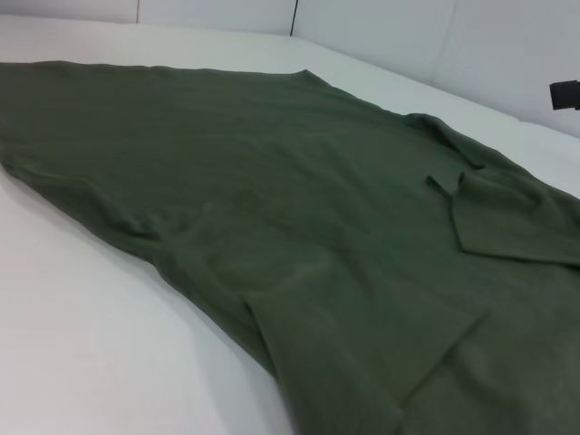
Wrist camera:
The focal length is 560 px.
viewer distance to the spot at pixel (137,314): 26.9 cm
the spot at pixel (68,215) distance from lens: 34.4 cm
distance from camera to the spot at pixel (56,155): 42.1 cm
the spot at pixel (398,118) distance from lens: 73.0 cm
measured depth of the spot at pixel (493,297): 35.1 cm
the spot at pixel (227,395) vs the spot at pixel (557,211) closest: The spot at pixel (227,395)
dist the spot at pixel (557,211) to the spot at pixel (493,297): 19.0 cm
